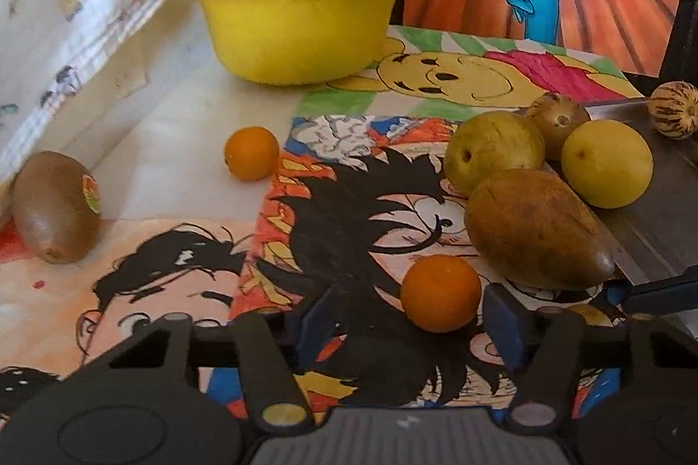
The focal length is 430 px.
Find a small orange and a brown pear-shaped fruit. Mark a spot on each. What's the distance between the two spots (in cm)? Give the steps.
Small orange: pixel (441, 291), depth ≈ 16.3 cm
Brown pear-shaped fruit: pixel (54, 195), depth ≈ 15.6 cm
Gap across the image ≈ 19.2 cm
Depth gap = 16.3 − 15.6 = 0.7 cm
Straight-line distance = √(gap across the image² + depth gap²) = √(19.2² + 0.7²) = 19.2 cm
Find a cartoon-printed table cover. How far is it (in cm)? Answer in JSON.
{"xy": [359, 200], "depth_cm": 24.1}
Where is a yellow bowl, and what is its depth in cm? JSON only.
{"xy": [273, 38], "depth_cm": 31.4}
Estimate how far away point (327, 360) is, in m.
0.154
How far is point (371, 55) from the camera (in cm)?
37.9
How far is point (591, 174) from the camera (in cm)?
22.6
